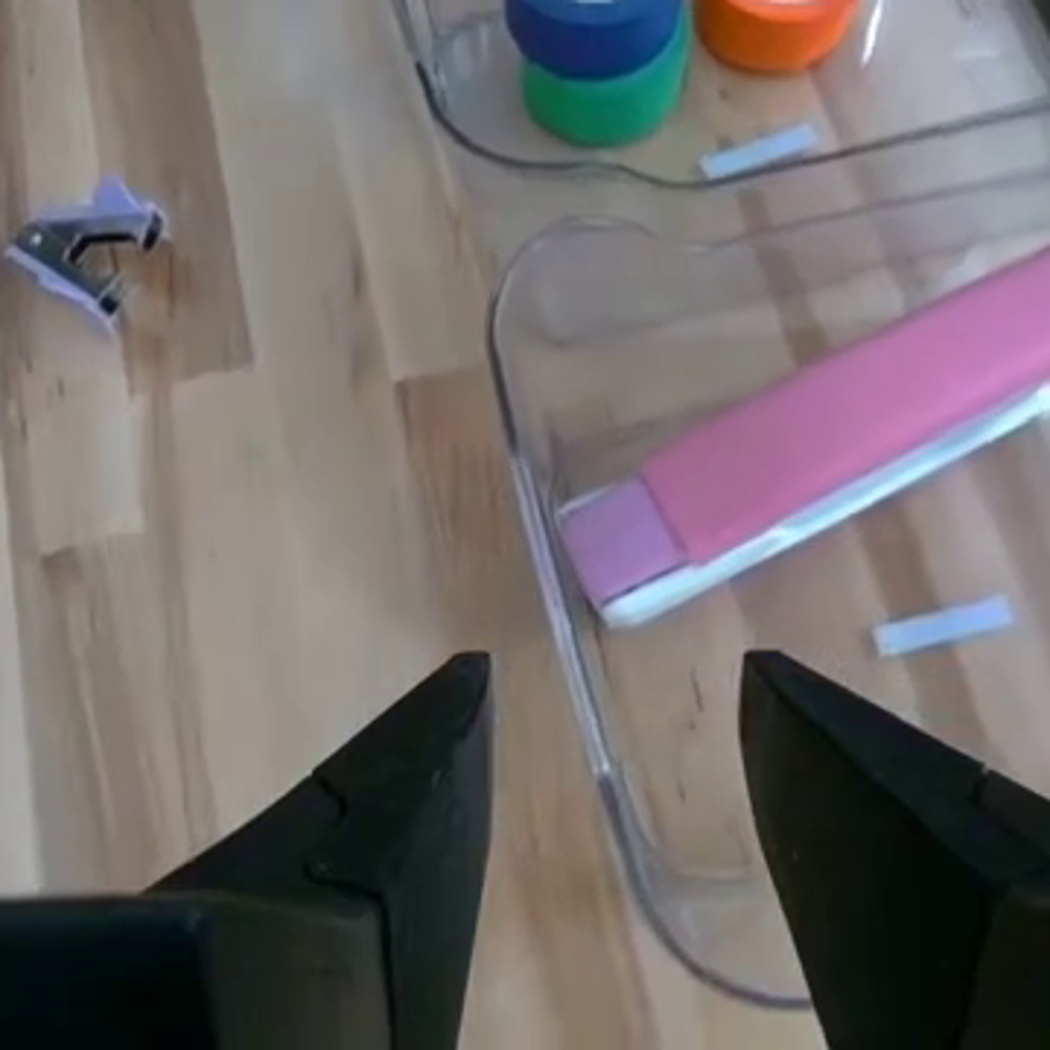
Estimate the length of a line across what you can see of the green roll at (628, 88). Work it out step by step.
Actual size: about 5.6 cm
Endpoints: (531, 117), (682, 72)
Size in pixels = sqrt((682 - 531)^2 + (117 - 72)^2) = 158 px
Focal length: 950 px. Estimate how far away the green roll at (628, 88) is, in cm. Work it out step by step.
Depth = focal length * actual size / size in pixels = 950 * 5.6 / 158 = 33.7 cm
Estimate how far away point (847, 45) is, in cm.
36.0
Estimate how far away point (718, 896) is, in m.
0.27
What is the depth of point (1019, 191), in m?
0.34
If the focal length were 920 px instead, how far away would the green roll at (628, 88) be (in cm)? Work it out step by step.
Depth = focal length * actual size / size in pixels = 920 * 5.6 / 158 = 32.6 cm
